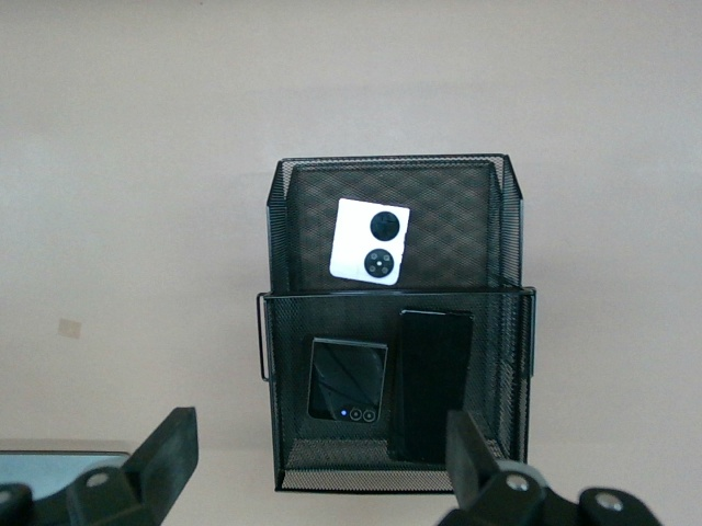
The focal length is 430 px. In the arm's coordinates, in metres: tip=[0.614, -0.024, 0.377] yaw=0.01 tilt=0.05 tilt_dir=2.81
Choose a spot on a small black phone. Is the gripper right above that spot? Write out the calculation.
Small black phone: pixel (434, 339)
Going straight down, the gripper lands at: (357, 286)
Error right in the image: about 0.079 m
Error up in the image: about -0.038 m
Image right, in the arm's axes = (cos(yaw), sin(yaw)) = (cos(0.01), sin(0.01)) = (1.000, 0.010)
Image up, in the arm's axes = (-sin(yaw), cos(yaw)) = (-0.010, 1.000)
Move = error right * image right + error up * image up = 0.079 * (1.000, 0.010) + (-0.038) * (-0.010, 1.000) = (0.079, -0.037) m
Goal = tip + move = (0.614, -0.024) + (0.079, -0.037) = (0.693, -0.061) m
Length of the move = sqrt(0.079^2 + (-0.037)^2) = 0.087 m
Lined up (within 0.02 m)? 0.087 >= 0.02, so no
